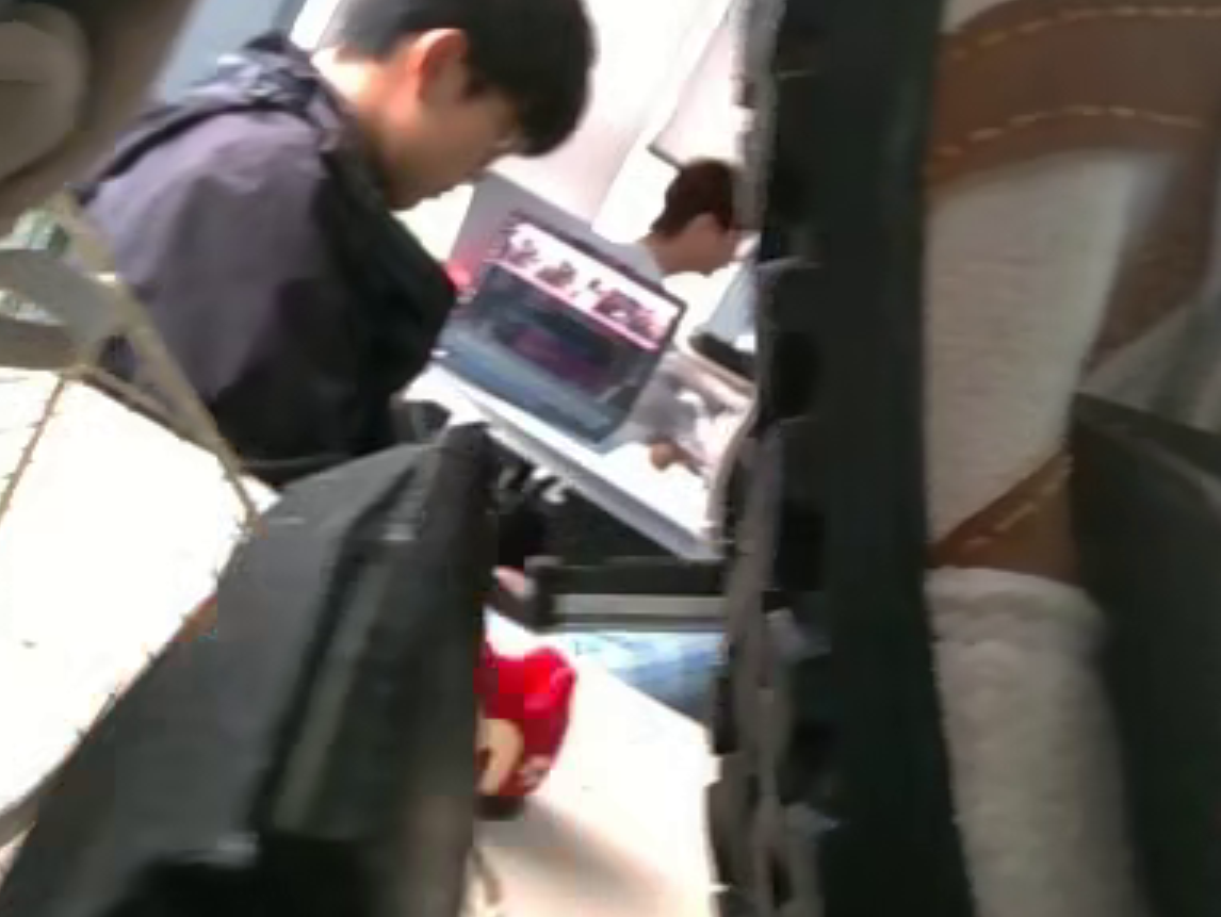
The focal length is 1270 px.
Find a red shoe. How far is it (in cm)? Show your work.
Location: (522, 691)
Endpoints: (525, 653), (525, 800)
Size in pixels = 800 - 653 = 147 px
Actual size ≈ 5.9 cm
Distance = focal length × actual size / size in pixels = 1270 × 5.9 / 147 = 51.0 cm
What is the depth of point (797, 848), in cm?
8.5
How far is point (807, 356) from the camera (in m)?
0.09
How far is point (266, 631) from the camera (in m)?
0.07
